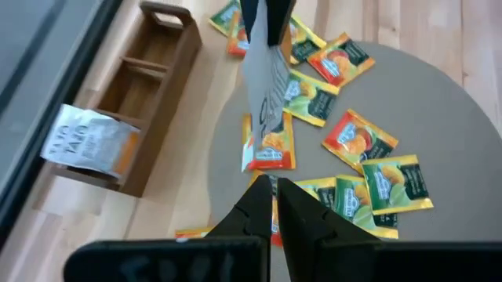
> To set a cup down right next to the white TAZO sachet at (91, 141), which side of the image should it go on, right or left?
Left
> If the camera turned away from the white TAZO sachet at (91, 141) by mistake, from which edge of the view would the white TAZO sachet at (91, 141) leave, left or right?
Left
